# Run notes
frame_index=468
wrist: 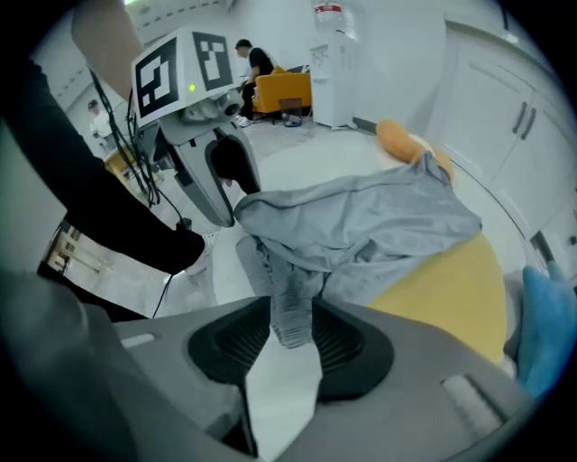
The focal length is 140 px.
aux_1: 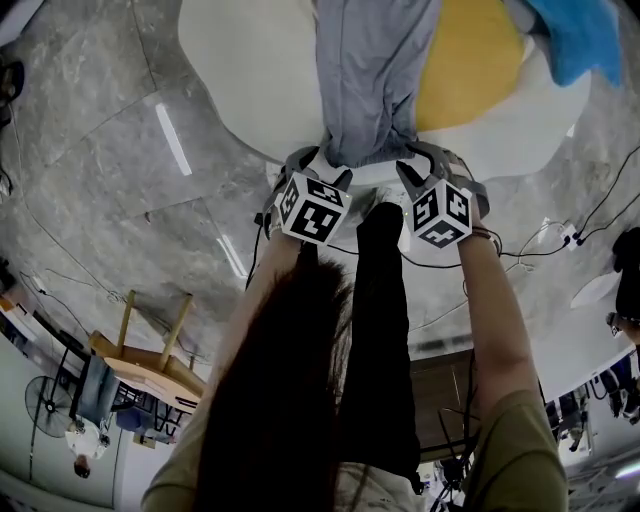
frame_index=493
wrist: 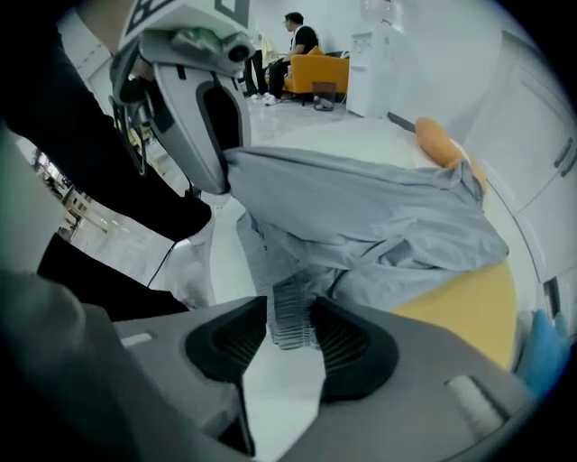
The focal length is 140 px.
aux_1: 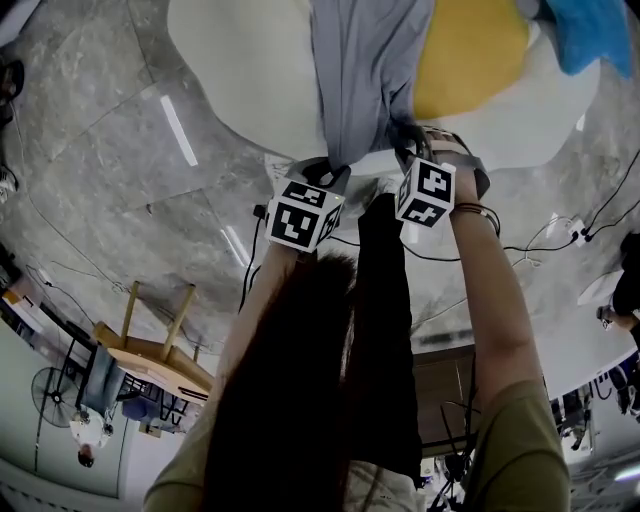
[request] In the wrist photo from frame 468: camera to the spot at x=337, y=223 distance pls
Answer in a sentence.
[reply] The distance from the camera to the spot at x=337, y=223 is 155 millimetres.
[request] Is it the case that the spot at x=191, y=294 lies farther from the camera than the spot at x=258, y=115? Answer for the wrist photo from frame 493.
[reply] No.
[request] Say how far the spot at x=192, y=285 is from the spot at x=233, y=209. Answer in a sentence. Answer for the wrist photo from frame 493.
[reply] From the spot at x=192, y=285 to the spot at x=233, y=209 it is 331 millimetres.
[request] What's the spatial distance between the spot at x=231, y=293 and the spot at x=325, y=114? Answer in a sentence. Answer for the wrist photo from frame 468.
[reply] The 3D distance between the spot at x=231, y=293 and the spot at x=325, y=114 comes to 1513 millimetres.
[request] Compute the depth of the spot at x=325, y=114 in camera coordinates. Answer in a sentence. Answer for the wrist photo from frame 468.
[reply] The distance from the camera to the spot at x=325, y=114 is 1017 millimetres.
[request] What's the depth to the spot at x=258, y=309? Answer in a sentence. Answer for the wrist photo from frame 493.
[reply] The camera depth at the spot at x=258, y=309 is 96 millimetres.
